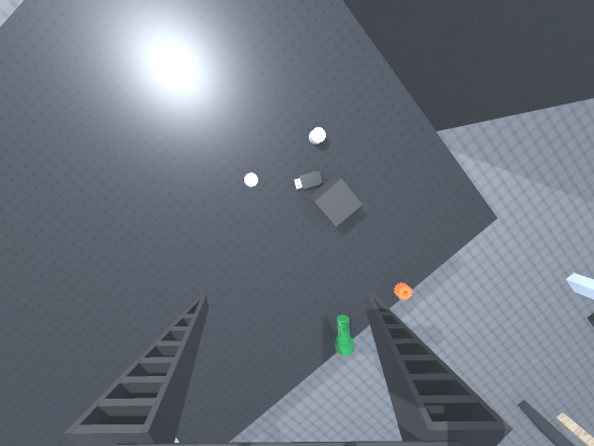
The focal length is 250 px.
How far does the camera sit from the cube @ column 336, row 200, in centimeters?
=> Its depth is about 34.6 centimeters.
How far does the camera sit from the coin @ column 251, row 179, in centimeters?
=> Its depth is about 36.9 centimeters.
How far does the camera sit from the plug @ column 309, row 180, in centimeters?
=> Its depth is about 37.3 centimeters.
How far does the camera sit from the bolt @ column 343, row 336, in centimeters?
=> Its depth is about 41.8 centimeters.
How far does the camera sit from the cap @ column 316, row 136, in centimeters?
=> Its depth is about 34.8 centimeters.
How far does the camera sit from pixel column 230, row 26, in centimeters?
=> Its depth is about 32.6 centimeters.
